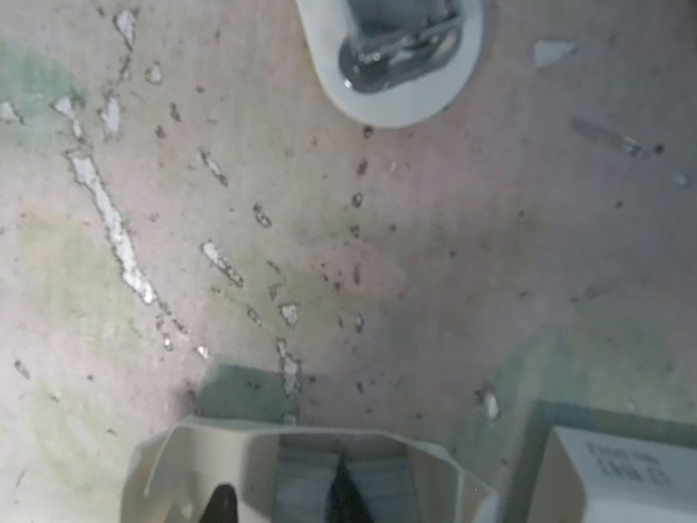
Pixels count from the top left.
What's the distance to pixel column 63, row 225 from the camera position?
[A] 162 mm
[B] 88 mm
[B] 88 mm
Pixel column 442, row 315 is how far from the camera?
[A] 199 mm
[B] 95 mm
[B] 95 mm
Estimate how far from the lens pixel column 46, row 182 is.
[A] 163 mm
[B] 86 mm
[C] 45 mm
[B] 86 mm
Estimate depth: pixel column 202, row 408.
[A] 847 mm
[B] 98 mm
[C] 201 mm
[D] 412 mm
[B] 98 mm
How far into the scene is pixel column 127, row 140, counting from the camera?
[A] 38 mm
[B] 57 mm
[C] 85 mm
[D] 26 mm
[C] 85 mm
